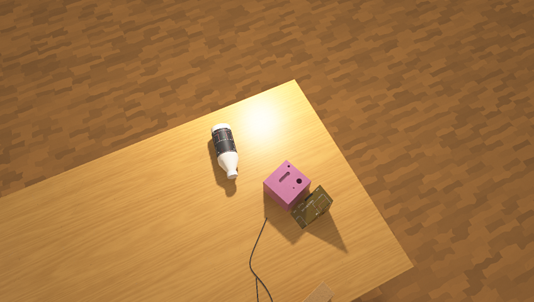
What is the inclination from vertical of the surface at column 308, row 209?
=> 49°
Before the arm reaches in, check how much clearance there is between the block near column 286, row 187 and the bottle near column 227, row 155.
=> 7.9 cm
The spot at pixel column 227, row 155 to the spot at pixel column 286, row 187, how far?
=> 19.3 cm
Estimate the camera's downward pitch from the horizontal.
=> 64°
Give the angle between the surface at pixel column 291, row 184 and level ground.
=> 1°
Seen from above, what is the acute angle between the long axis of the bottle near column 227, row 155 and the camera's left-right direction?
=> 74°
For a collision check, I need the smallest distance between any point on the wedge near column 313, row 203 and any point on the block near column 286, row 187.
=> 0.9 cm
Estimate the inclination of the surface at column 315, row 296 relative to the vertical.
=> 90°
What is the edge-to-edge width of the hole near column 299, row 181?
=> 1.6 cm
